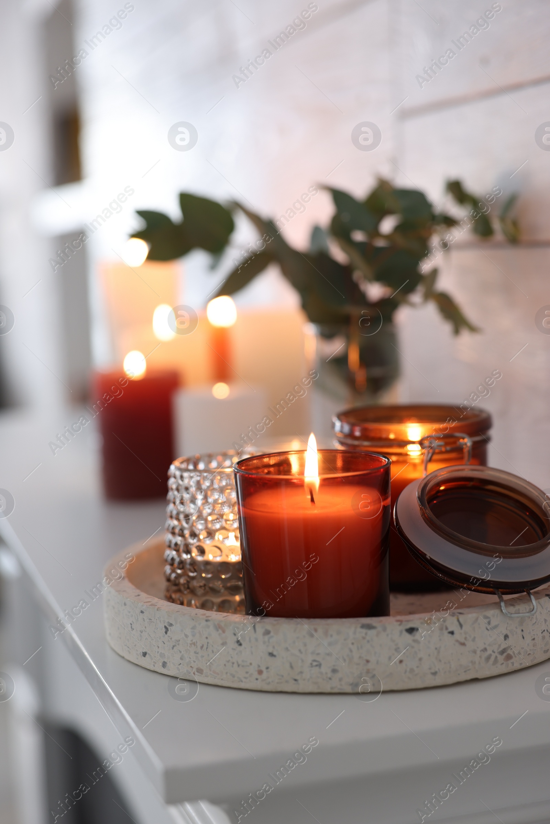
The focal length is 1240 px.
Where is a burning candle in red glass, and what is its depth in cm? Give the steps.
Position in the image: (315, 532)
Opposite edges: (310, 437), (323, 616)
Apparent size = sqrt((323 - 310)**2 + (616 - 437)**2) = 179 px
True size ~ 8.8 cm
Distance from the camera = focal length * true size / apparent size = 1240 * 8.8 / 179 = 61.0 cm
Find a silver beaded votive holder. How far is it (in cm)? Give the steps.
Position in the image: (204, 535)
Opposite edges: (200, 455), (207, 609)
Apparent size = sqrt((207 - 200)**2 + (609 - 455)**2) = 154 px
True size ~ 8.5 cm
Distance from the camera = focal length * true size / apparent size = 1240 * 8.5 / 154 = 68.4 cm
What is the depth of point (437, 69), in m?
0.932
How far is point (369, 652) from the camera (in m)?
0.579
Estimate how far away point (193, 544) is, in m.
0.679
